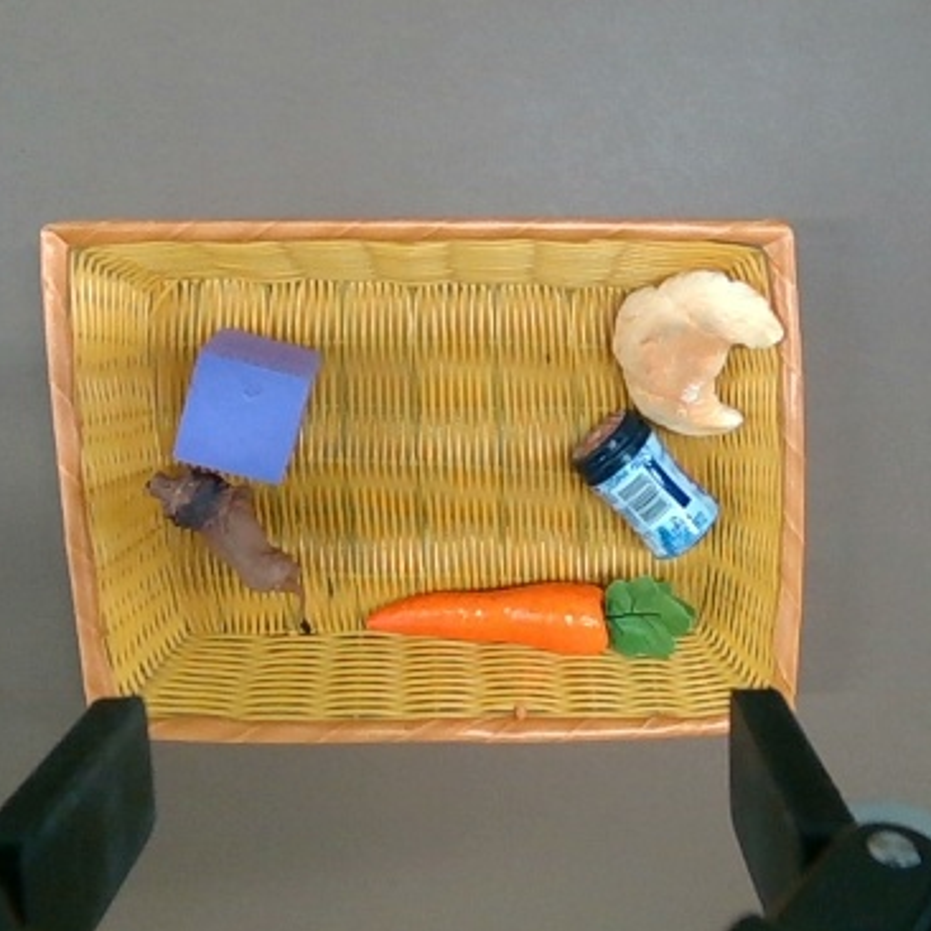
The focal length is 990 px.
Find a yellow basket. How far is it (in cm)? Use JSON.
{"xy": [461, 331], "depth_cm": 57.7}
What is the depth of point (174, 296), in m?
0.561
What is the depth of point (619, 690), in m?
0.564
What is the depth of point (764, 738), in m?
0.131
